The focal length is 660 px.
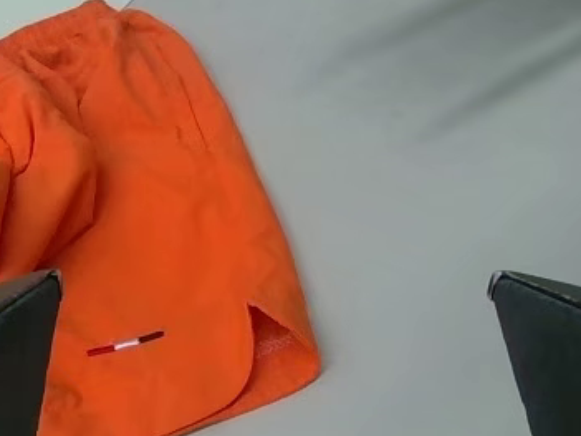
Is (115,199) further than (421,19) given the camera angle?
No

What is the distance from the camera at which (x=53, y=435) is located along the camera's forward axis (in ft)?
0.784

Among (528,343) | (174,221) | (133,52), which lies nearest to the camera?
(528,343)

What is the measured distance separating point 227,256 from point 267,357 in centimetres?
5.2

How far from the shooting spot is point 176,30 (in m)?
0.448

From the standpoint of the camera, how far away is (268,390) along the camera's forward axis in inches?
9.93

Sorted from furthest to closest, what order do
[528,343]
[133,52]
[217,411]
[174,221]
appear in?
1. [133,52]
2. [174,221]
3. [217,411]
4. [528,343]

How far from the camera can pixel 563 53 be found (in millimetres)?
377

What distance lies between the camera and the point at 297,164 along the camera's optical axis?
343 mm

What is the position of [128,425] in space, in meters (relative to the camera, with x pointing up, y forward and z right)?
(-0.079, 0.242, -0.062)

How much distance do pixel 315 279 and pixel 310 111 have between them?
0.380ft

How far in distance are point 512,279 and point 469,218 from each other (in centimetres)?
20.6

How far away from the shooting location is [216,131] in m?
0.355

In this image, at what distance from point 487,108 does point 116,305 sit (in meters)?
0.212

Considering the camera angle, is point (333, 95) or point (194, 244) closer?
point (194, 244)

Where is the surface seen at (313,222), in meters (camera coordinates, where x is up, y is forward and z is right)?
(-0.003, 0.314, 0.010)

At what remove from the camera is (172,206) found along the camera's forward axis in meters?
0.317

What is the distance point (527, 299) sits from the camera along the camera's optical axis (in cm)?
9.9

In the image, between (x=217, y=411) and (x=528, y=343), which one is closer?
(x=528, y=343)

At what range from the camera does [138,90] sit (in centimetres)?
37.7

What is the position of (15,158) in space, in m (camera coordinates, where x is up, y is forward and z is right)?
(0.032, 0.335, -0.146)

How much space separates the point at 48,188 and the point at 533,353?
254mm
